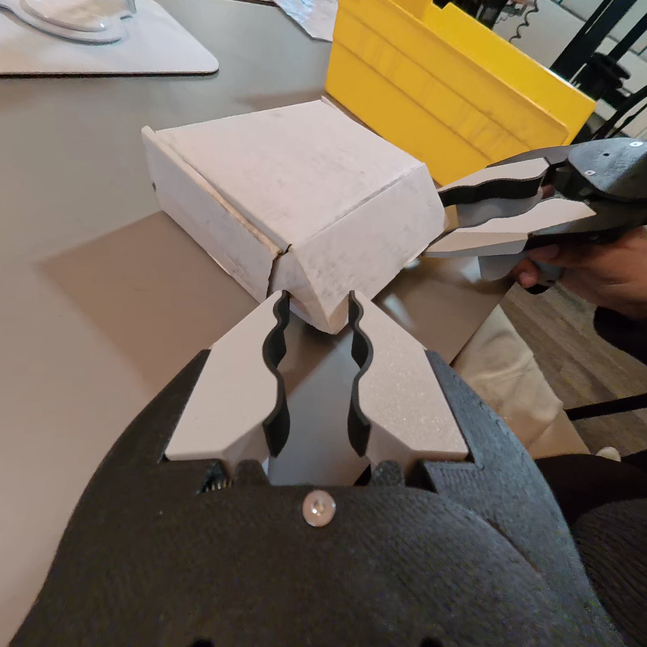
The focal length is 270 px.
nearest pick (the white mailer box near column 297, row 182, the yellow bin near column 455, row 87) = the white mailer box
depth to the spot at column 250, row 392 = 0.079 m
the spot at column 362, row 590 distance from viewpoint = 0.041 m
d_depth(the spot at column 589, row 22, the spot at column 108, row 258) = 1.826 m
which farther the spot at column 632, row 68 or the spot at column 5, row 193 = the spot at column 632, row 68
